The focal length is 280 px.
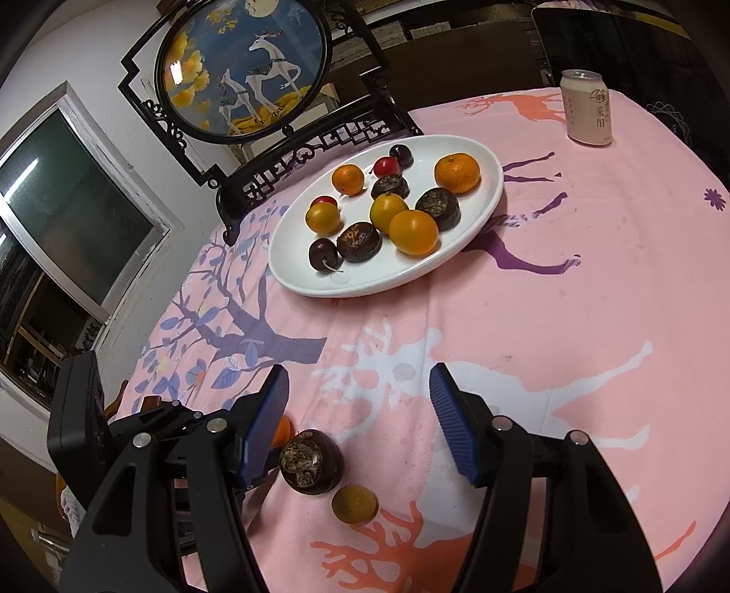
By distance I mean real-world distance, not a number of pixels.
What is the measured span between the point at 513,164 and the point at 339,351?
0.263 metres

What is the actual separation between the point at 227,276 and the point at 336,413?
302 mm

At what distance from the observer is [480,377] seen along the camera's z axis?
15.4cm

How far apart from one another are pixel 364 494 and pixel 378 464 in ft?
0.080

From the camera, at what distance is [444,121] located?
39.0cm

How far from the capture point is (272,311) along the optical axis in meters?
0.281

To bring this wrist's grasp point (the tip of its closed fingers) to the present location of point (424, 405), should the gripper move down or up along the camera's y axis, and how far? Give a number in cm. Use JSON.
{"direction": "down", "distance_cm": 2.9}

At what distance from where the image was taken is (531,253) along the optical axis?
184 mm

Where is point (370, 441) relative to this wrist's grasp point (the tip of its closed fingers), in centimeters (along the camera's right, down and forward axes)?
(0.5, 5.4, 3.2)

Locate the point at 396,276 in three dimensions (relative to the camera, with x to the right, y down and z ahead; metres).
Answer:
(0.023, -0.014, 0.183)

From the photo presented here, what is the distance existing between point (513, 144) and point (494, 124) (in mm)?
81

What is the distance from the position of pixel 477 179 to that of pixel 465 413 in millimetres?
222

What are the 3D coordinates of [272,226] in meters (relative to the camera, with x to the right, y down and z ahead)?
(-0.138, -0.111, 0.409)

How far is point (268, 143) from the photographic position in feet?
3.991

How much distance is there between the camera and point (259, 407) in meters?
0.085

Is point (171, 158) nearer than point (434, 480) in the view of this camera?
No

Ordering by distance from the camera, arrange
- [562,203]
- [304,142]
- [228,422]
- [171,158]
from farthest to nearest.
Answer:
[171,158], [304,142], [562,203], [228,422]

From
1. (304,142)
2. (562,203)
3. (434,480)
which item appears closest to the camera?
(434,480)

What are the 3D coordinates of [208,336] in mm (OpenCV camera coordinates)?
(-198, 50, 324)

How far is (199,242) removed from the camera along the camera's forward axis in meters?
1.225

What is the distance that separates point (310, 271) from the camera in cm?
27.7

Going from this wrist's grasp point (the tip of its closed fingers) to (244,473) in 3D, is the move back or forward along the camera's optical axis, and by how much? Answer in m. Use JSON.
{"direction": "back", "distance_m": 0.070}

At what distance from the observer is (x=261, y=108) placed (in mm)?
366

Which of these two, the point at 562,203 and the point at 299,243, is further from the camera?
the point at 299,243

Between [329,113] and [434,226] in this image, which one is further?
[329,113]

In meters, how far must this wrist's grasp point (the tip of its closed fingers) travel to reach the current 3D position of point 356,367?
0.071

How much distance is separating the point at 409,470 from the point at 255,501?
124mm
